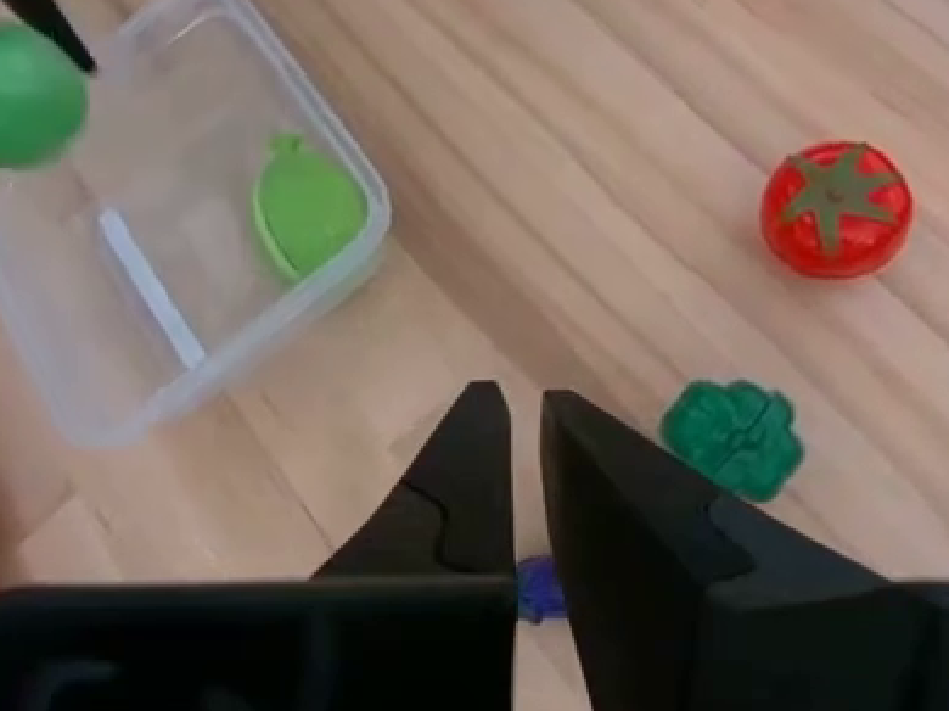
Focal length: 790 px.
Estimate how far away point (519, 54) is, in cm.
39.6
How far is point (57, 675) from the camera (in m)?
0.04
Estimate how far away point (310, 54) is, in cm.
42.4
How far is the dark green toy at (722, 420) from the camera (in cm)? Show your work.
Real size ≈ 4.7 cm
Edge pixels: (681, 392), (794, 471)
Apparent size = √((794 - 681)² + (471 - 392)²) = 138 px
Depth = focal length · real size / apparent size = 790 · 4.7 / 138 = 26.9 cm
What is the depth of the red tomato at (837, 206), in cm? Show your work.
Real size ≈ 5.2 cm
Edge pixels: (837, 142), (837, 276)
Apparent size = 276 - 142 = 134 px
Depth = focal length · real size / apparent size = 790 · 5.2 / 134 = 30.7 cm
